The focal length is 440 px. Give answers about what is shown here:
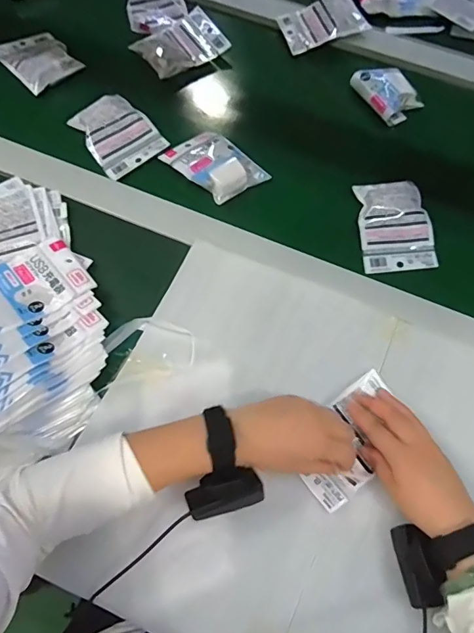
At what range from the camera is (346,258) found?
58.2 centimetres

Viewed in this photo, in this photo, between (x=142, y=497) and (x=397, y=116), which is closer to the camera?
(x=142, y=497)

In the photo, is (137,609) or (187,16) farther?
(187,16)

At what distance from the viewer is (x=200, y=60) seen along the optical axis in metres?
0.76

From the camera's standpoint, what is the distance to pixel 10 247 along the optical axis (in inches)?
22.84

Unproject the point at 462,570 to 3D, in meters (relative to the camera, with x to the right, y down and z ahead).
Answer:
(0.189, 0.213, 0.334)

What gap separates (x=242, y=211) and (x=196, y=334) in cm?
19.7

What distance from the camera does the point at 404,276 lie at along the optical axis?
82.4 centimetres

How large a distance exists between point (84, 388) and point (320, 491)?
10.99 inches

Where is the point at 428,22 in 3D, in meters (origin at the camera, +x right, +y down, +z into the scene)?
(0.320, -0.483, 0.753)

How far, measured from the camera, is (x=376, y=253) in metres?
0.58

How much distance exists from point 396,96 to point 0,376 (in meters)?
0.65

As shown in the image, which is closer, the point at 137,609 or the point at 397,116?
the point at 137,609

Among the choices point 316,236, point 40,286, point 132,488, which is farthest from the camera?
point 316,236

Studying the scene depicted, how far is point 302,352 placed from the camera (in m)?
0.51

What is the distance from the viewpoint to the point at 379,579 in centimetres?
39.1

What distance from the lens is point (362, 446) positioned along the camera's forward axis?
451mm

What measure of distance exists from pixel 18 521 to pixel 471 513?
1.235 feet

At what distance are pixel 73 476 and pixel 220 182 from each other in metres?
0.42

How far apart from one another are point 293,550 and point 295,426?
0.434ft

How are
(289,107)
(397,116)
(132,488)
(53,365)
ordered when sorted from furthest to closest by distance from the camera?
(289,107) → (397,116) → (53,365) → (132,488)

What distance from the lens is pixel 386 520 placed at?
412 mm

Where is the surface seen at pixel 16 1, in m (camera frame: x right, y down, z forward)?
(-0.365, -0.523, 0.828)
